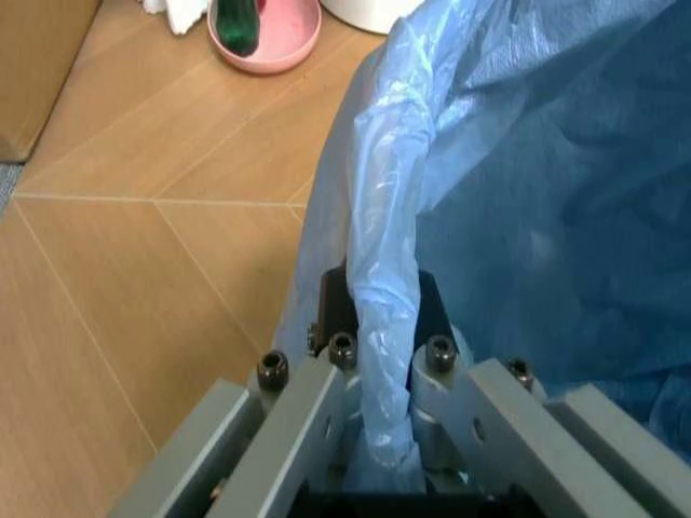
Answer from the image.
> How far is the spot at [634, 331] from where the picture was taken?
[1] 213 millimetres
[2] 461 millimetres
1
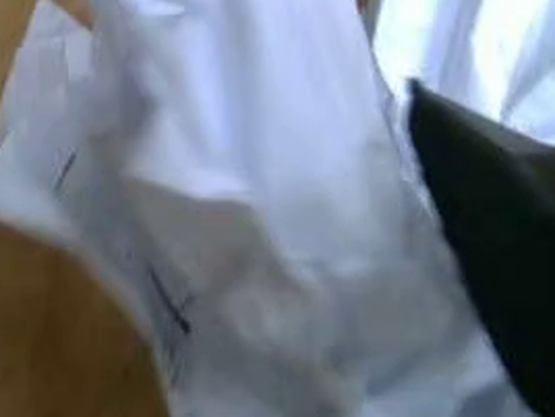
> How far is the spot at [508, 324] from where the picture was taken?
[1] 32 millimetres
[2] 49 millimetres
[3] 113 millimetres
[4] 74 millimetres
3
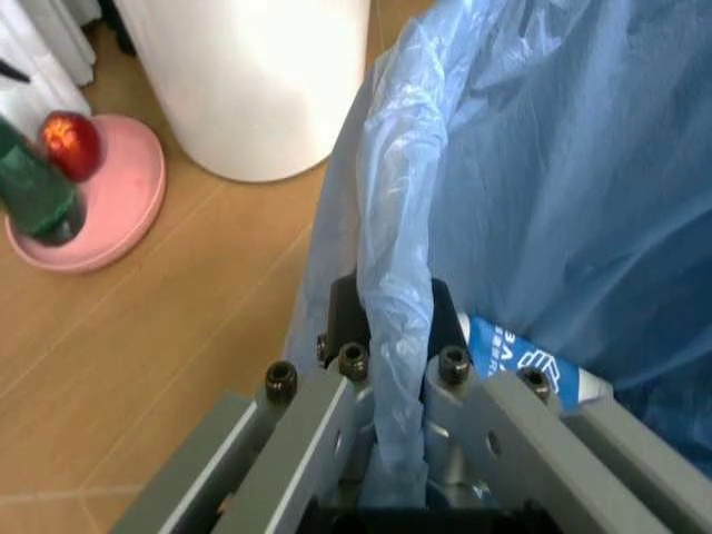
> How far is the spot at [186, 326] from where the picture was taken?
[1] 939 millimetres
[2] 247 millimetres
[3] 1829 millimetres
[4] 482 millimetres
4
